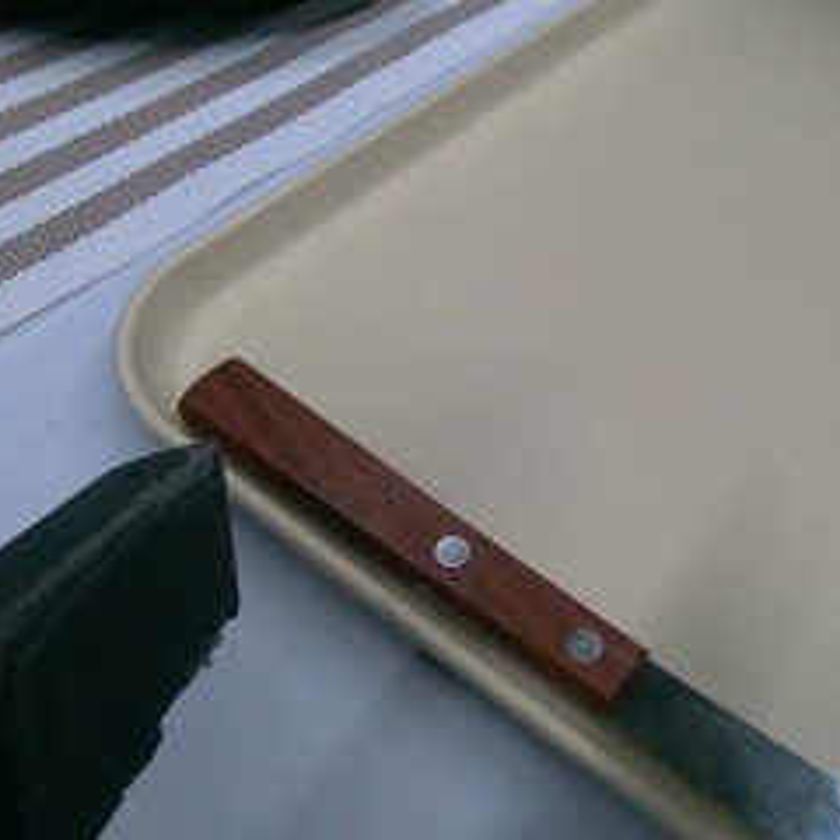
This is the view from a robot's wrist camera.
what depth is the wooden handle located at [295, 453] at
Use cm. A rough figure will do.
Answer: It's roughly 14 cm from the lens.
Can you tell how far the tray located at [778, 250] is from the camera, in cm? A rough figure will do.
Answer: Somewhere near 21 cm.
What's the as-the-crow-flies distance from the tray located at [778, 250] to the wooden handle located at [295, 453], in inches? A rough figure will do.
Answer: About 6 in.
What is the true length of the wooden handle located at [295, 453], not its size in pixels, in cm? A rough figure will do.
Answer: Estimated 10 cm.
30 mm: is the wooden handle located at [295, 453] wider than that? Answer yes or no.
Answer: no
